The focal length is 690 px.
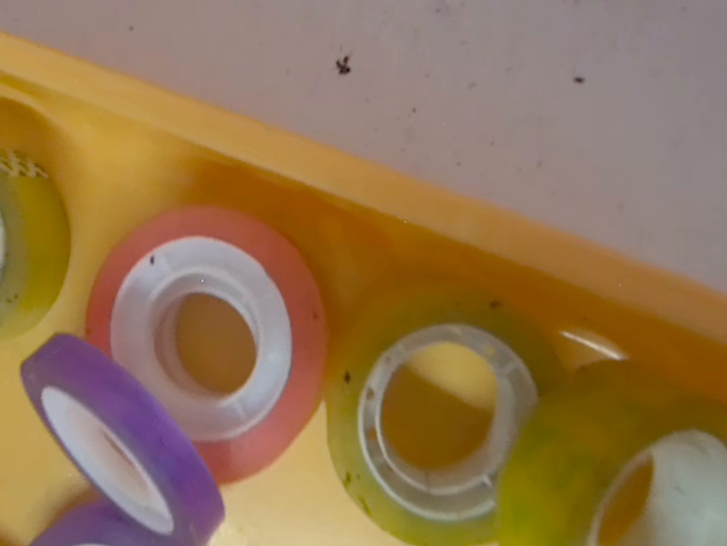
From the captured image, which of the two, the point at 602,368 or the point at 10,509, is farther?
the point at 10,509

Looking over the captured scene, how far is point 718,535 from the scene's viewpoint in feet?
0.459

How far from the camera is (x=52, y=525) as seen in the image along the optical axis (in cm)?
17.0

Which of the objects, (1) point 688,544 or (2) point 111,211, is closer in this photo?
(1) point 688,544

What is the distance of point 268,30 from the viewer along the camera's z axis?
15.7 cm

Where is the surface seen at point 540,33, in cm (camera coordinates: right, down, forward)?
(3.7, -4.9, 15.1)

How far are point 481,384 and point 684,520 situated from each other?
4.4 centimetres

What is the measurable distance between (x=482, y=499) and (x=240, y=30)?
4.35 inches

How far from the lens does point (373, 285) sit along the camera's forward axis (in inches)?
6.27

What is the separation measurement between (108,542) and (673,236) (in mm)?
146

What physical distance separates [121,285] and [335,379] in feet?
0.166

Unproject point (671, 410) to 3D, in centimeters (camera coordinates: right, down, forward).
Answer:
(5.2, 2.1, 12.8)

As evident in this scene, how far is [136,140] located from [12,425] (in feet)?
0.261

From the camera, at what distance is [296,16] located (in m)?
0.156

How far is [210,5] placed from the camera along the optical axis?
0.158m

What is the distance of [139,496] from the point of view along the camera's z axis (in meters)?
0.156

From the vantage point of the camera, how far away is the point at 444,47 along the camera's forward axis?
15.4 cm

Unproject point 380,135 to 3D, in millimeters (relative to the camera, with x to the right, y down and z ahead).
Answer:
(3, -30, 158)

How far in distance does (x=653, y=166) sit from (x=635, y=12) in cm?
3.0

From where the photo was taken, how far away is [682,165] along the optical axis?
0.498ft
